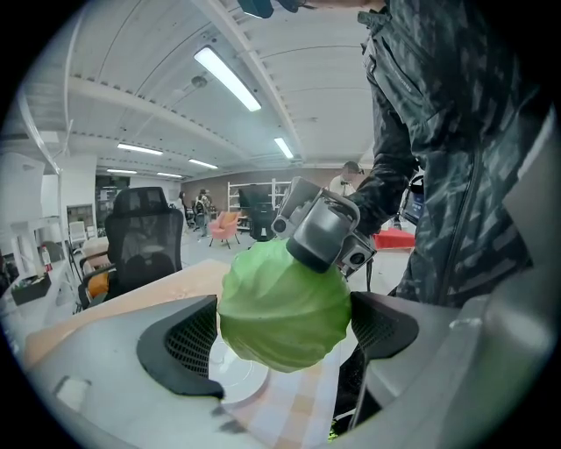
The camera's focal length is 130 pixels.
Along the camera's viewing axis, the point at [375, 282] is 1.57 metres out.
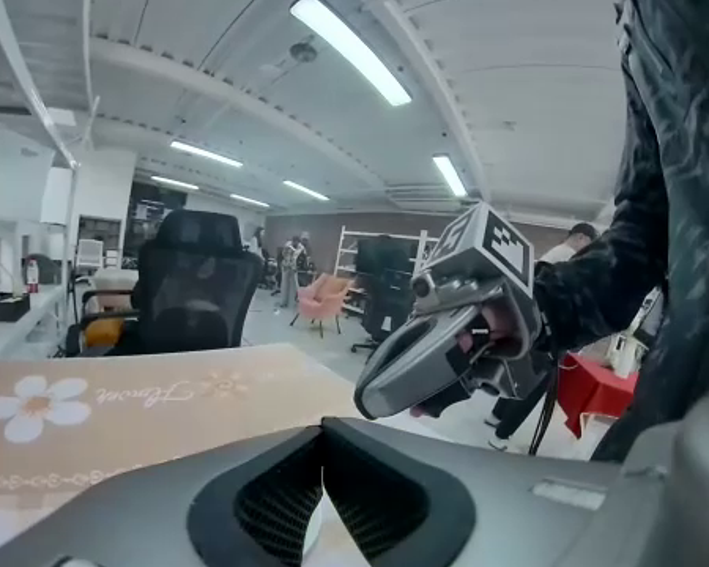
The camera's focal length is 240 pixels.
Along the camera's viewing axis, the point at [274, 289] is 5.06 metres out.
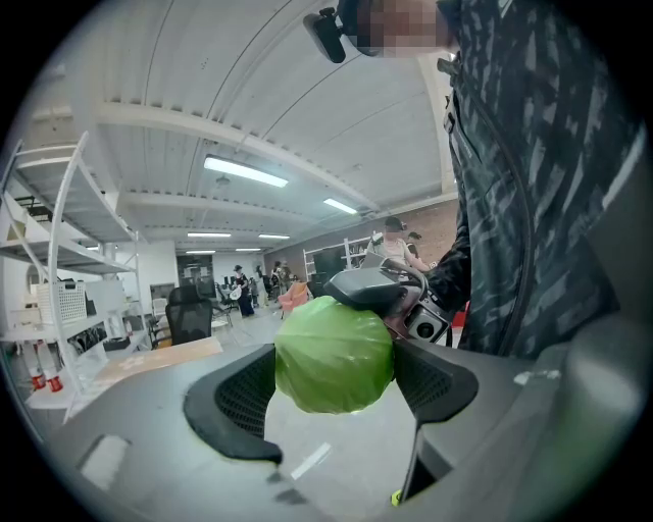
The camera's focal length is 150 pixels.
Along the camera's viewing axis, the point at [264, 318] is 3.94 metres out.
